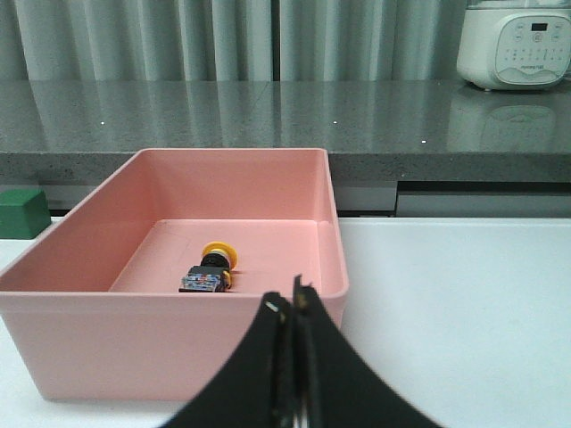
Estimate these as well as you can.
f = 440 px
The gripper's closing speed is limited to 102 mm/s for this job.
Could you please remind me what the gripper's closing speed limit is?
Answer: 102 mm/s
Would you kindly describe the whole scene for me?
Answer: A pink open-topped bin sits on a white surface with a small black and yellow object inside it, and dark gripper fingers reach in from the bottom of the view. A green block is partly visible at the left edge. Behind them is a dark, glossy counter with a white appliance on the right and a pale, pleated backdrop.
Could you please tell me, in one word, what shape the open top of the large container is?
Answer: Rectangular
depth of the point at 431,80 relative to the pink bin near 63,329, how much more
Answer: The point at 431,80 sits deeper in the scene than the pink bin near 63,329, by 0.756 metres.
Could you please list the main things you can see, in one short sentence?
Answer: I can see a pink bin holding a small black and yellow object, a green block, a white appliance, a dark counter, a pale backdrop and the dark gripper fingers.
